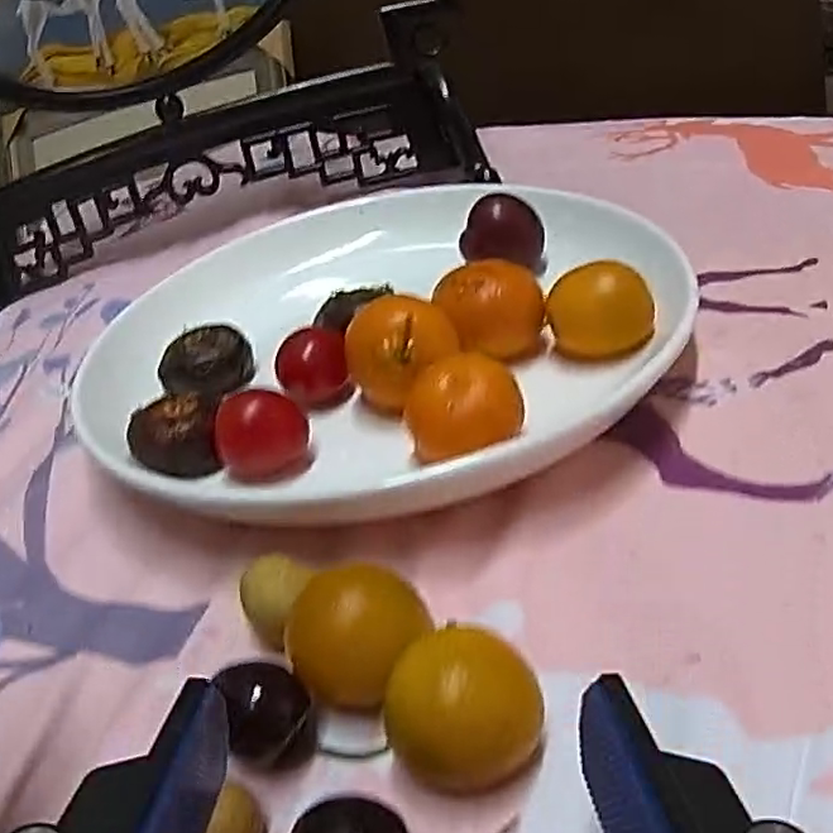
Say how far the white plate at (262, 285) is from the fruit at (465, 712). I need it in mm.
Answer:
around 292 millimeters
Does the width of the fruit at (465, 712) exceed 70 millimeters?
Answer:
no
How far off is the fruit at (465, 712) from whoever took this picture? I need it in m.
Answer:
around 0.160 meters
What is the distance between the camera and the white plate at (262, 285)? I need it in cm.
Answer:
around 39.0 centimeters
